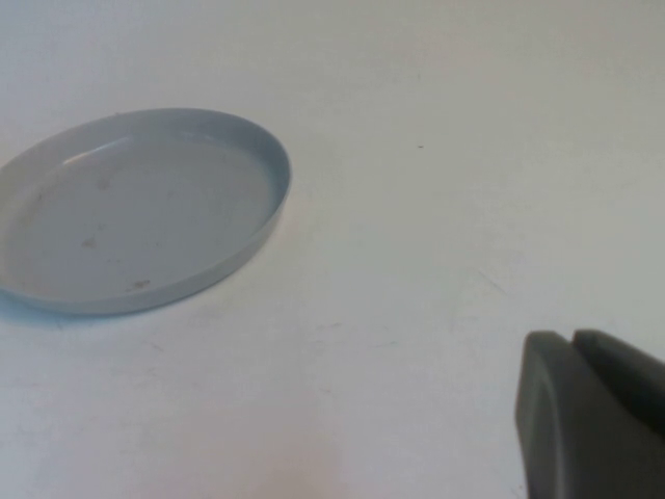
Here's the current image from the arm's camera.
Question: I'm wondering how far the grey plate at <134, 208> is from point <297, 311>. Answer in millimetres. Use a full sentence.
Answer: From point <297, 311> to the grey plate at <134, 208> it is 139 mm.

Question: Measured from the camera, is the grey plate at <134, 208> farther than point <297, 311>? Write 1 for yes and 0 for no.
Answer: 1

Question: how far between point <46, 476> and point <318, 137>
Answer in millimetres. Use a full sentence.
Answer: The real-world distance between point <46, 476> and point <318, 137> is approximately 285 mm.

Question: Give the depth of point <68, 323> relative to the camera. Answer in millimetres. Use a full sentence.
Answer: Measured from the camera, point <68, 323> is 325 mm away.

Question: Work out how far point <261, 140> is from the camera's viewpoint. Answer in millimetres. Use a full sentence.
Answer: The depth of point <261, 140> is 424 mm.

